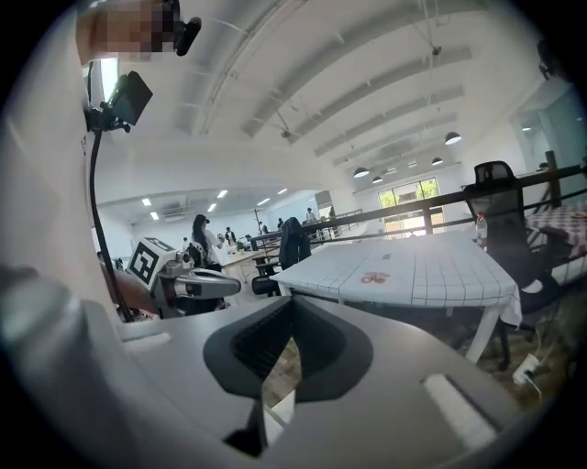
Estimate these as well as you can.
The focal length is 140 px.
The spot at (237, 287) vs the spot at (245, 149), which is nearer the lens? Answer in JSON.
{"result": "spot at (237, 287)"}

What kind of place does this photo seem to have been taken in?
A large indoor workspace or office

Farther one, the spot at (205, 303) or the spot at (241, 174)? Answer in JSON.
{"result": "spot at (241, 174)"}

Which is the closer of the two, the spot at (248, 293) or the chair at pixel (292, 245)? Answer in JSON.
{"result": "chair at pixel (292, 245)"}

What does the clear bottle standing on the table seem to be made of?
Clear plastic

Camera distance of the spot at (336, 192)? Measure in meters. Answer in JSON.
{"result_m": 5.02}

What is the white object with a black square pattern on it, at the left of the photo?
It is a fiducial marker, a printed square code of the kind used for tracking.

